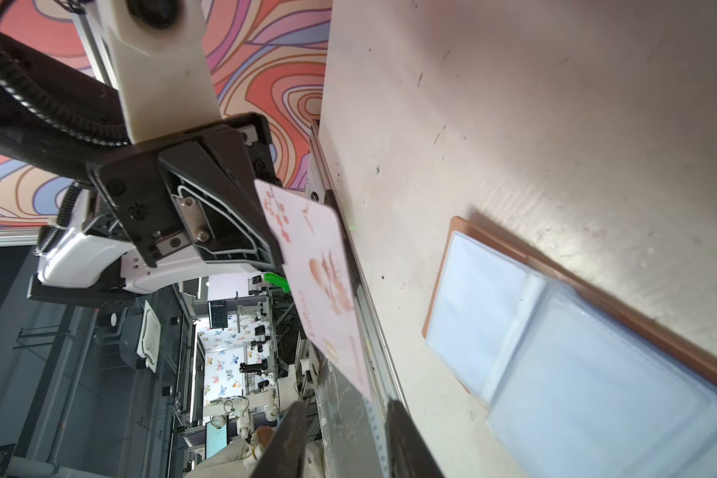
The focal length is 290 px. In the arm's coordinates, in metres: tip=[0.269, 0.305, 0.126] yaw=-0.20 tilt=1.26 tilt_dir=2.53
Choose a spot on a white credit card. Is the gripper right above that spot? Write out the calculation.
White credit card: pixel (303, 221)
Where the gripper would land: (576, 368)
Error right in the image ≈ -0.021 m
Error up in the image ≈ 0.061 m
Image right, in the arm's axes = (cos(yaw), sin(yaw)) = (cos(-0.20), sin(-0.20)) = (0.980, -0.199)
Image up, in the arm's axes = (-sin(yaw), cos(yaw)) = (0.199, 0.980)
Move = error right × image right + error up × image up = -0.021 × (0.980, -0.199) + 0.061 × (0.199, 0.980) = (-0.008, 0.064) m
New position = tip + move = (0.269, 0.305) + (-0.008, 0.064) = (0.261, 0.369) m
Distance to move = √((-0.008)² + 0.064²) = 0.064 m
Lined up (within 0.02 m)? 0.064 ≥ 0.02, so no
